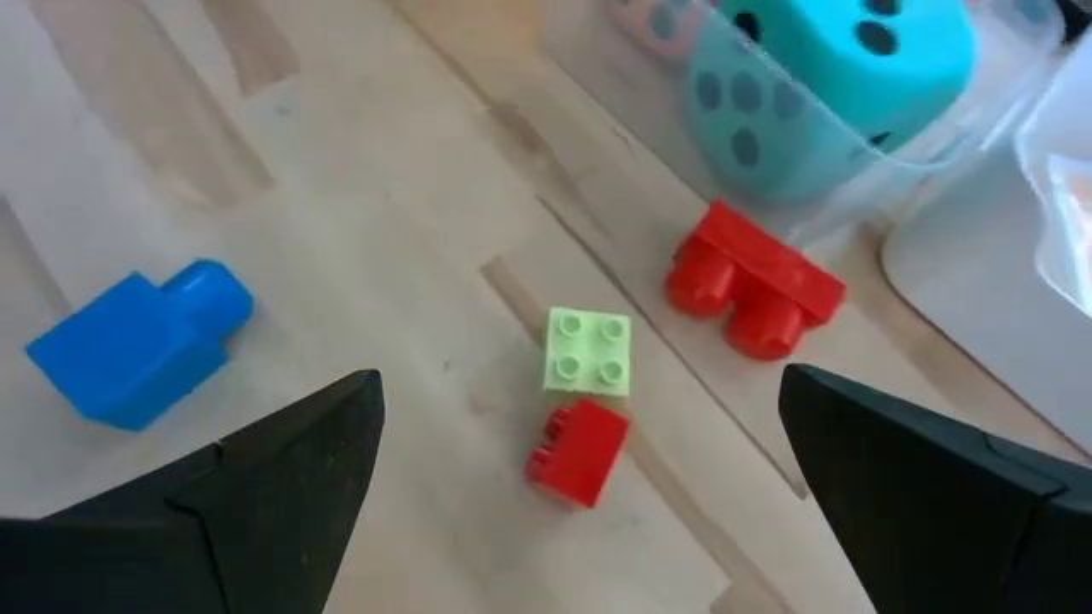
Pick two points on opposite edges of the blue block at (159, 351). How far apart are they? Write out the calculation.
Physical span ≈ 4.3 cm
Edge pixels: (110, 287), (190, 392)
Span in pixels = √((190 - 110)² + (392 - 287)²) = 132 px
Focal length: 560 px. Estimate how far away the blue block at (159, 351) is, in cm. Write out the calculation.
Depth = focal length · physical span / span in pixels = 560 · 4.3 / 132 = 18.2 cm
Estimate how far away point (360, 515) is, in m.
0.192
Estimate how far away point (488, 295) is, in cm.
23.0
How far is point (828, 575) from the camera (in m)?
0.209
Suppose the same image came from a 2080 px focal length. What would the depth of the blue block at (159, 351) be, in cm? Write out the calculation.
Depth = focal length · physical span / span in pixels = 2080 · 4.3 / 132 = 67.8 cm
